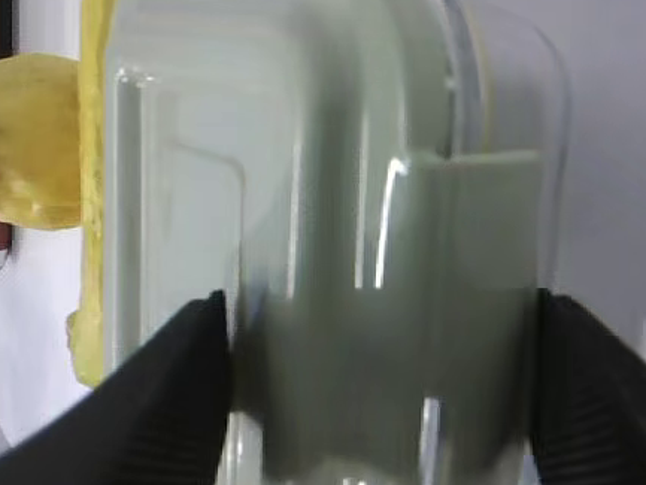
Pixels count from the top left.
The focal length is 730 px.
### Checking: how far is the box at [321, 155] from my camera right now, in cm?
It's roughly 9.4 centimetres from the lens.

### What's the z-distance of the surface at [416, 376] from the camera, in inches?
Its depth is about 3.8 inches.

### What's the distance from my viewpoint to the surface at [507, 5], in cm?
Maybe 14.5 centimetres.

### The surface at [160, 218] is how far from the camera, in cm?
About 13.6 centimetres from the camera.

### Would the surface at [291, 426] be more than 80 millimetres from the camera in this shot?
Yes

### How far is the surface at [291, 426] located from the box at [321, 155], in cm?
About 3.9 centimetres.

